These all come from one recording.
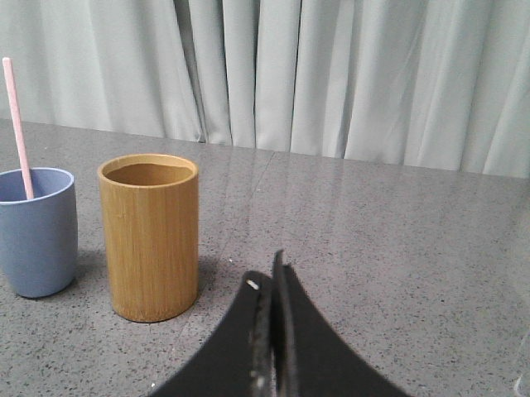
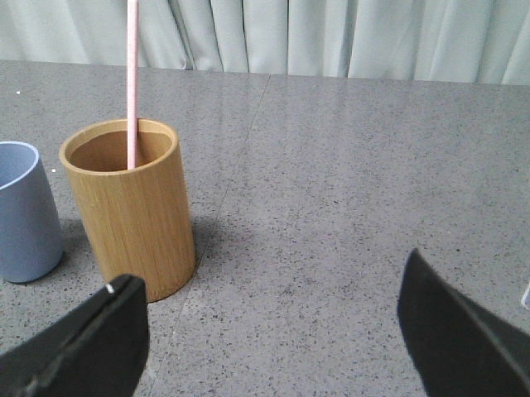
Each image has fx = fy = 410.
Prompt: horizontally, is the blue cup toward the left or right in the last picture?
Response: Left

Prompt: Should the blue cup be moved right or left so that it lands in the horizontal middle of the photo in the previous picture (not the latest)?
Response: Right

